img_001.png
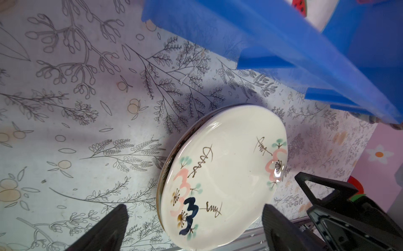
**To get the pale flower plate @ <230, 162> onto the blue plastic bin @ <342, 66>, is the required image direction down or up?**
up

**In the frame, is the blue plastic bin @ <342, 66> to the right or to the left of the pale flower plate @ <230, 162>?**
right

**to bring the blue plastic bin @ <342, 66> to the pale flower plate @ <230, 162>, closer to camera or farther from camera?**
farther

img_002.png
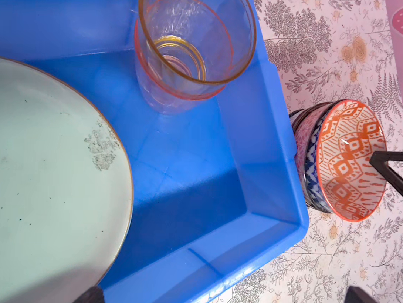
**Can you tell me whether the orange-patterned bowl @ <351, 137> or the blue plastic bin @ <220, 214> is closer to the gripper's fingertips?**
the blue plastic bin

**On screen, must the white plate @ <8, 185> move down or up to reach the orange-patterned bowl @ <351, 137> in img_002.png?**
up

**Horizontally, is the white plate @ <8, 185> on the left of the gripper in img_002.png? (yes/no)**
yes

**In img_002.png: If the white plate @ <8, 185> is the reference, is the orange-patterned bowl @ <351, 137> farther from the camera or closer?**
farther

